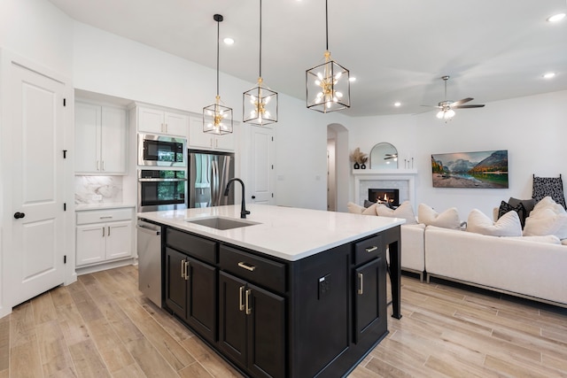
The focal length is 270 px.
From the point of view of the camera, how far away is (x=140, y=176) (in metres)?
3.72

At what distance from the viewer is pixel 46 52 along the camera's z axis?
288 cm

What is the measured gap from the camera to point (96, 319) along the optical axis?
2365 mm

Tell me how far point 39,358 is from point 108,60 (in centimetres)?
332

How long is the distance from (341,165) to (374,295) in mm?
6541

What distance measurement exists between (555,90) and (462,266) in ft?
17.6

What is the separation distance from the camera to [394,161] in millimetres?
7629

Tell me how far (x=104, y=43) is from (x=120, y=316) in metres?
3.29

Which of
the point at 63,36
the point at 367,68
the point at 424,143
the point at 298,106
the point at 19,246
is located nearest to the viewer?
the point at 19,246

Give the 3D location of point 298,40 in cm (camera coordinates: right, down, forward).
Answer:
(20, -202, 365)

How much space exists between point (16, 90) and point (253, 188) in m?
3.38

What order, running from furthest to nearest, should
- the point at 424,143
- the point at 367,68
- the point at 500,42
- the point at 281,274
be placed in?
the point at 424,143 > the point at 367,68 > the point at 500,42 > the point at 281,274

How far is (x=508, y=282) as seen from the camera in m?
2.67

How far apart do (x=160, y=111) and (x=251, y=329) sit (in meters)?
3.50

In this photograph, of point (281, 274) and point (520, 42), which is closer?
point (281, 274)

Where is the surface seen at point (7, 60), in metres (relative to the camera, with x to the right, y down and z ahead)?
(-2.53, -1.18, 2.46)

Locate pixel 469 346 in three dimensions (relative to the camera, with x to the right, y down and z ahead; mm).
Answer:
(1373, 1167, 1988)

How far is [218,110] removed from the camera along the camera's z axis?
3.13m

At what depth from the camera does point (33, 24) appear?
2744 mm

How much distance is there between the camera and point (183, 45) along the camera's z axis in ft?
12.5

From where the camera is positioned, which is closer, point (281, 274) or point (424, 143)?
point (281, 274)

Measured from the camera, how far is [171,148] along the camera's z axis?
3990mm

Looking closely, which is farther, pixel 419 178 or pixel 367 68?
pixel 419 178
